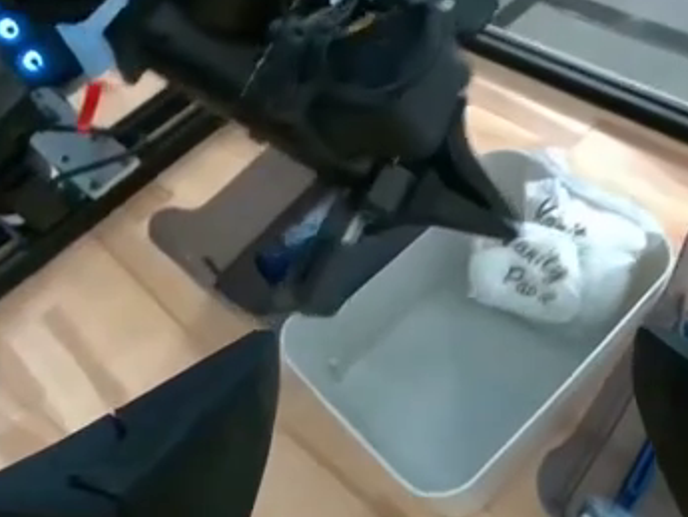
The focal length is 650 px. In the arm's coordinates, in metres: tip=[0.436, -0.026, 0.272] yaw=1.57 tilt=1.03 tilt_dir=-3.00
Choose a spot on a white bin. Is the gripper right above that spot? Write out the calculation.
White bin: at (453, 378)
Spot straight below the gripper: below the image
Offset right in the image ~ -0.048 m
Offset up in the image ~ 0.137 m
Image right, in the arm's axes = (cos(yaw), sin(yaw)) = (cos(1.57), sin(1.57)) = (0.001, 1.000)
Image up, in the arm's axes = (-sin(yaw), cos(yaw)) = (-1.000, 0.001)
Move = offset right * image right + offset up * image up = -0.048 * (0.001, 1.000) + 0.137 * (-1.000, 0.001) = (-0.137, -0.048) m
Target = tip + move = (0.436, -0.026) + (-0.137, -0.048) = (0.299, -0.074) m
Distance to move = sqrt((-0.137)**2 + (-0.048)**2) = 0.145 m
Lined up (within 0.02 m)? 0.145 >= 0.02, so no
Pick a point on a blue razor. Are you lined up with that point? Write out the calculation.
Blue razor: at (635, 478)
Spot straight below the gripper: below the image
Offset right in the image ~ 0.050 m
Offset up in the image ~ 0.066 m
Image right, in the arm's axes = (cos(yaw), sin(yaw)) = (cos(1.57), sin(1.57)) = (0.001, 1.000)
Image up, in the arm's axes = (-sin(yaw), cos(yaw)) = (-1.000, 0.001)
Move = offset right * image right + offset up * image up = 0.050 * (0.001, 1.000) + 0.066 * (-1.000, 0.001) = (-0.066, 0.050) m
Target = tip + move = (0.436, -0.026) + (-0.066, 0.050) = (0.370, 0.024) m
Distance to move = sqrt((-0.066)**2 + 0.050**2) = 0.083 m
Lined up (within 0.02 m)? 0.083 >= 0.02, so no
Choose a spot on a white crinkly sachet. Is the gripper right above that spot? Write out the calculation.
White crinkly sachet: at (559, 258)
Spot straight below the gripper: below the image
Offset right in the image ~ 0.027 m
Offset up in the image ~ 0.178 m
Image right, in the arm's axes = (cos(yaw), sin(yaw)) = (cos(1.57), sin(1.57)) = (0.001, 1.000)
Image up, in the arm's axes = (-sin(yaw), cos(yaw)) = (-1.000, 0.001)
Move = offset right * image right + offset up * image up = 0.027 * (0.001, 1.000) + 0.178 * (-1.000, 0.001) = (-0.178, 0.027) m
Target = tip + move = (0.436, -0.026) + (-0.178, 0.027) = (0.258, 0.001) m
Distance to move = sqrt((-0.178)**2 + 0.027**2) = 0.180 m
Lined up (within 0.02 m)? 0.180 >= 0.02, so no
